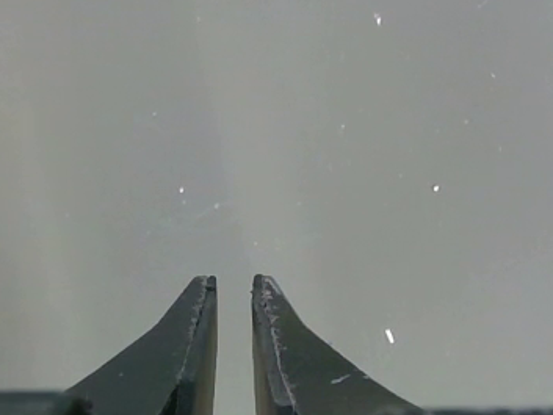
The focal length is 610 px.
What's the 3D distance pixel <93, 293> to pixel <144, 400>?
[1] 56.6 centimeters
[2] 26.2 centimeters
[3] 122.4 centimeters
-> 2
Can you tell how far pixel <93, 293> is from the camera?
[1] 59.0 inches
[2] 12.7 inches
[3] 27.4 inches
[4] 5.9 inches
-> 2
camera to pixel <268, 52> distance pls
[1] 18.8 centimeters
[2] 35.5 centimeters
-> 2
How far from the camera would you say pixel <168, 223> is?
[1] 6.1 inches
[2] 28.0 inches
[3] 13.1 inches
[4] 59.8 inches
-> 3
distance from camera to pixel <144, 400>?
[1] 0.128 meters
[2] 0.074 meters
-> 2
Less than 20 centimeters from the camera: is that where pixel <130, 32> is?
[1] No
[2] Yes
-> 1
